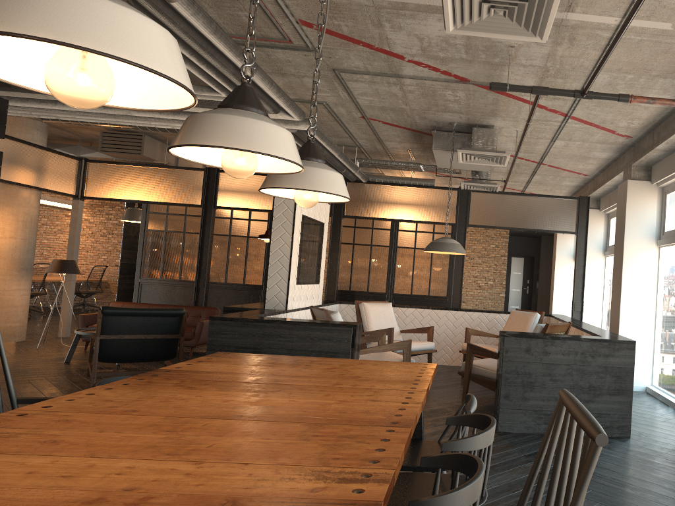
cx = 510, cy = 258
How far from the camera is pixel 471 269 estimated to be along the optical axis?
13.6m

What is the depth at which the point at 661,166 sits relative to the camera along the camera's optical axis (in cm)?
671

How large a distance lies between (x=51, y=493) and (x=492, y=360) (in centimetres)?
470

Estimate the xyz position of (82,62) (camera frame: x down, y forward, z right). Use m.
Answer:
(-0.33, 0.92, -0.72)

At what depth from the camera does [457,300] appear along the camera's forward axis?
878 centimetres

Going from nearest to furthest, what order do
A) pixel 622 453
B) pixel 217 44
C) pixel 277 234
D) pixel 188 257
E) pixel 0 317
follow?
pixel 217 44, pixel 622 453, pixel 277 234, pixel 0 317, pixel 188 257

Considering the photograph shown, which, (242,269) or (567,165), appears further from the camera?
(242,269)

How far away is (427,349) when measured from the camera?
6836 millimetres

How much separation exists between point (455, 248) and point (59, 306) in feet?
39.2

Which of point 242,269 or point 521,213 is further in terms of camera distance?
point 242,269

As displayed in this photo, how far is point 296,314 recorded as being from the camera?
236 inches

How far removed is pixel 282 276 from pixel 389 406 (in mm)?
4196

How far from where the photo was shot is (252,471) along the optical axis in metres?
1.23

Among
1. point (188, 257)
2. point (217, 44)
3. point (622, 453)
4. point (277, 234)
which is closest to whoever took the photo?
point (217, 44)

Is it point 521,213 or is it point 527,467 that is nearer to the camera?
point 527,467

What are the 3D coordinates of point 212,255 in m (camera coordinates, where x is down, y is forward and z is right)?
(-0.04, 9.54, -5.20)

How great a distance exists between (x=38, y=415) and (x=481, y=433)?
130 centimetres

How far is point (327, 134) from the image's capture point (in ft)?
24.3

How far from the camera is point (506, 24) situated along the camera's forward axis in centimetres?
312

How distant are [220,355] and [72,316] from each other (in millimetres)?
11229

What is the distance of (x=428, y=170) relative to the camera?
8.37 metres

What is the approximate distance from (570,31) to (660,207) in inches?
141

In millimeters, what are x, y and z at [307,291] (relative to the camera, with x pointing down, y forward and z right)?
(380, 6310, -2345)
